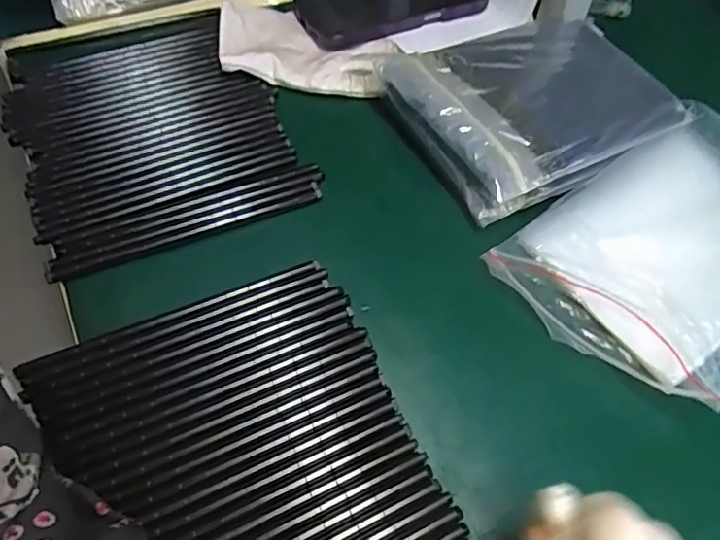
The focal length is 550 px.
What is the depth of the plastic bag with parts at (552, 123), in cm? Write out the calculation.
Opposite edges: (426, 157), (614, 44)
True span ≈ 16.4 cm
Span in the image = √((614 − 426)² + (157 − 44)²) = 219 px
Depth = focal length × true span / span in the image = 550 × 16.4 / 219 = 41.2 cm
